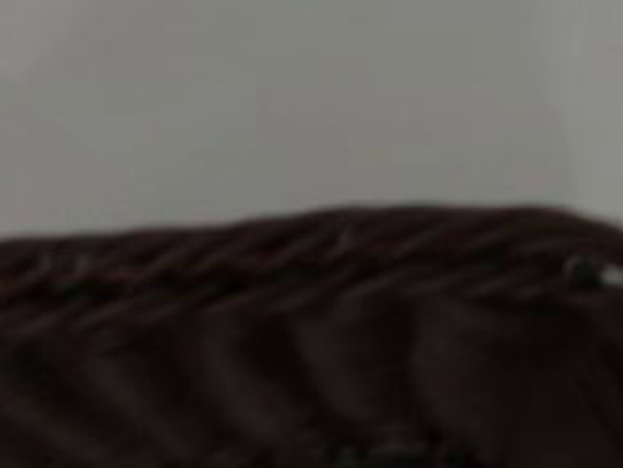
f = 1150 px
The camera is separated from the spot at (297, 20) by 13in.
The camera sees the spot at (56, 109) at a depth of 13in.
In this image, the depth of the spot at (373, 115) is roughly 13in.
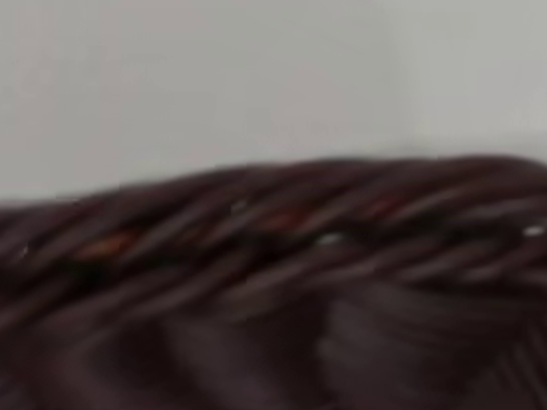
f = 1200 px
The camera is separated from the spot at (538, 82) by 12in.
The camera sees the spot at (26, 120) at a depth of 12in.
In this image, the depth of the spot at (152, 24) is roughly 12in.
